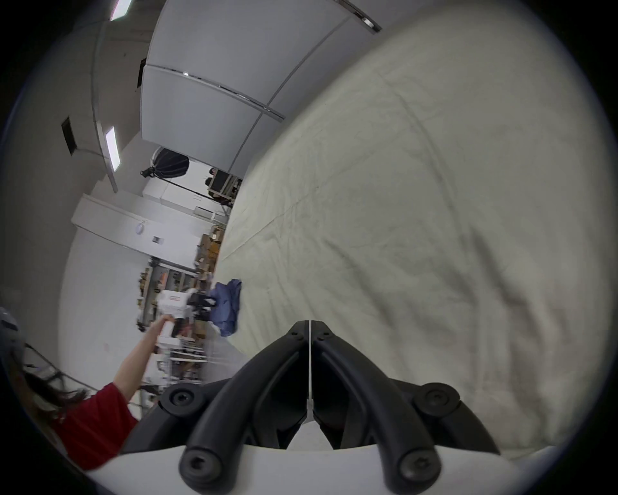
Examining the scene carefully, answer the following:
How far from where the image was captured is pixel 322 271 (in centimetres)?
26.4

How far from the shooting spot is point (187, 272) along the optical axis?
4.81 meters

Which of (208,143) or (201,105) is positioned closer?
(201,105)

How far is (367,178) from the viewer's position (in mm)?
240

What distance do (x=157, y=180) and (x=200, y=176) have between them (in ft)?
5.15

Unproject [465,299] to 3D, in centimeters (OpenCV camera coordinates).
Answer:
(13.1, 4.3, 11.2)

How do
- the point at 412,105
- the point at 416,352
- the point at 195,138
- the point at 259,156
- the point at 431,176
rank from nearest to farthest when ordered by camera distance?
the point at 416,352
the point at 431,176
the point at 412,105
the point at 259,156
the point at 195,138

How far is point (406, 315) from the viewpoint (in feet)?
0.50

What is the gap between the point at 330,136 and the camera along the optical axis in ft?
1.16

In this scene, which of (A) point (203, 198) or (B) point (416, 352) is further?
(A) point (203, 198)

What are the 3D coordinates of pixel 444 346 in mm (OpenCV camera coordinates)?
(114, 83, 112)

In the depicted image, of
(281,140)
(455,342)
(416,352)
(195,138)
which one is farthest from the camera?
(195,138)

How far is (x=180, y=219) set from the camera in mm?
4905

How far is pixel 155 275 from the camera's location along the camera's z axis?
170.43 inches

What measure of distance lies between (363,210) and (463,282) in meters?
0.15

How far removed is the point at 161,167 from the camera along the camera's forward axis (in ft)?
7.93

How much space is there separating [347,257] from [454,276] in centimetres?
13.3

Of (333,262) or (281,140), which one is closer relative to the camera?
(333,262)

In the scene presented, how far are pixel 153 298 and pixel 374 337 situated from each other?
248.69 inches

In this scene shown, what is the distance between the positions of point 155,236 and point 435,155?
247.64 inches

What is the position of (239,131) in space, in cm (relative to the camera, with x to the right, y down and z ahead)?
(-62.5, -105.0, 136.1)

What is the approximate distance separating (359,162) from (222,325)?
0.54m

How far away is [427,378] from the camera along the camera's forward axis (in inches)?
4.34
